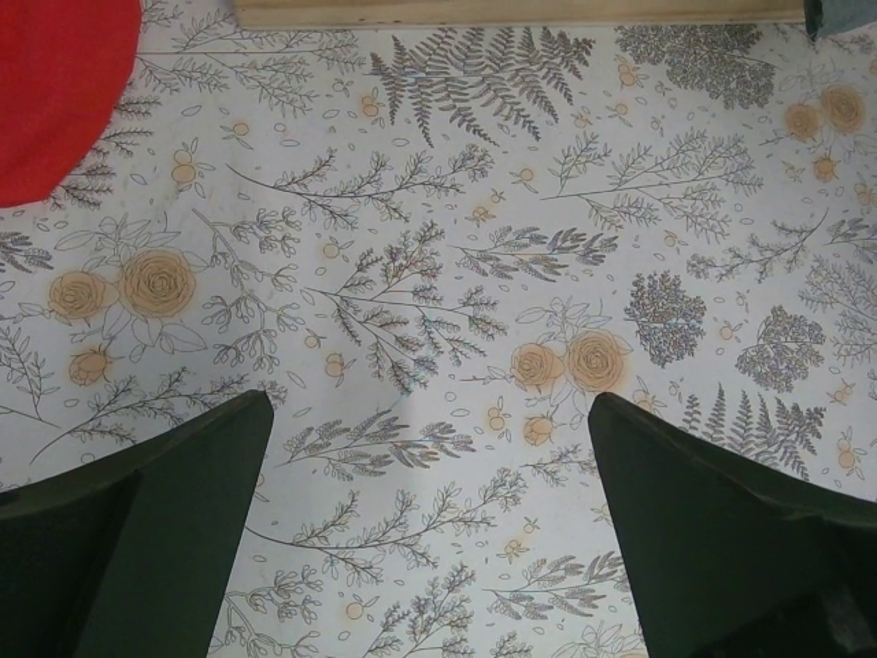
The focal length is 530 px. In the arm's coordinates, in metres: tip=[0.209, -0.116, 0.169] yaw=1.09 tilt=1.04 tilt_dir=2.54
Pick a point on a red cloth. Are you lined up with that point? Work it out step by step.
Red cloth: at (69, 51)
Spot straight below the gripper: (381, 410)
Error right in the picture: about -0.167 m
Error up in the picture: about 0.185 m
Picture right, in the arm's axes = (cos(yaw), sin(yaw)) = (cos(1.09), sin(1.09)) = (0.462, 0.887)
Picture up, in the arm's axes = (-sin(yaw), cos(yaw)) = (-0.887, 0.462)
Move = error right * picture right + error up * picture up = -0.167 * (0.462, 0.887) + 0.185 * (-0.887, 0.462) = (-0.241, -0.063) m
Target = tip + move = (0.209, -0.116) + (-0.241, -0.063) = (-0.032, -0.179) m
Distance to move = sqrt((-0.241)^2 + (-0.063)^2) = 0.249 m
Lined up (within 0.02 m)? 0.249 >= 0.02, so no
